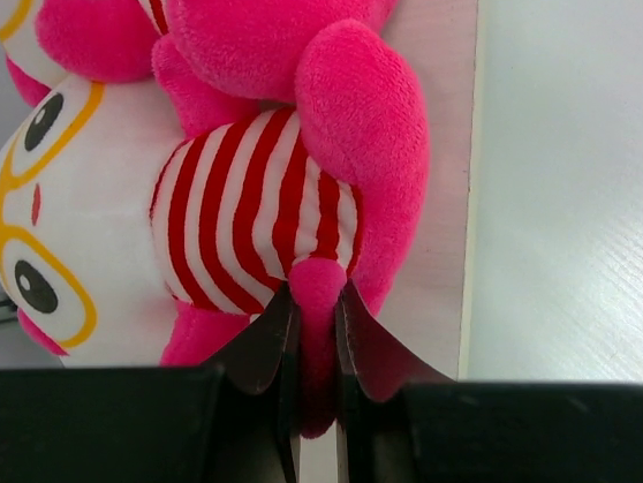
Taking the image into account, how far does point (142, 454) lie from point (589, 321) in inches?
8.69

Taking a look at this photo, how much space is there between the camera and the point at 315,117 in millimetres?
124

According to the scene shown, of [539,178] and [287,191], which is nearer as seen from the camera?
[287,191]

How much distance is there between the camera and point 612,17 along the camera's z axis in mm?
191

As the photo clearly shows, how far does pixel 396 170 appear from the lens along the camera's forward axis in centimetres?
12.5

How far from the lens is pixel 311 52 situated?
12.3cm

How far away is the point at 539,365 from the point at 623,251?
0.214ft

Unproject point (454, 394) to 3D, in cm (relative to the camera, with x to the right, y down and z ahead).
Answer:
(1.0, 1.1, 3.3)

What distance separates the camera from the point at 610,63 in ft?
0.633

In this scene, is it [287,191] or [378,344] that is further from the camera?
[287,191]

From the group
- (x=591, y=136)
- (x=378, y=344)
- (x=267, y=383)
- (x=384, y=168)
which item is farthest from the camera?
(x=591, y=136)

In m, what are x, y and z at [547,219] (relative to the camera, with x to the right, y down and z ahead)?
(0.106, -0.010, 0.210)

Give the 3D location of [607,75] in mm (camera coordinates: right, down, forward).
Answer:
(125, -72, 194)

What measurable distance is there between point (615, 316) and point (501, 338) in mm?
50

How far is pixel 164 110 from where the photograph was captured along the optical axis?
16.3 cm

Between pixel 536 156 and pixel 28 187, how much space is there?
0.718 feet

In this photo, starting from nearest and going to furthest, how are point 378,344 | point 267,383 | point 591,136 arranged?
point 267,383, point 378,344, point 591,136

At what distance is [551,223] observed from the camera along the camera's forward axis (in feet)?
0.688

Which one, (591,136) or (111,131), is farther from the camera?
(591,136)

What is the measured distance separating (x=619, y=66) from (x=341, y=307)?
0.561 ft

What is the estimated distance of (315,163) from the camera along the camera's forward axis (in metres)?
0.131

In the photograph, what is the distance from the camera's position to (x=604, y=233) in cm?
19.9

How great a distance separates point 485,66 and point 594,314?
0.417ft
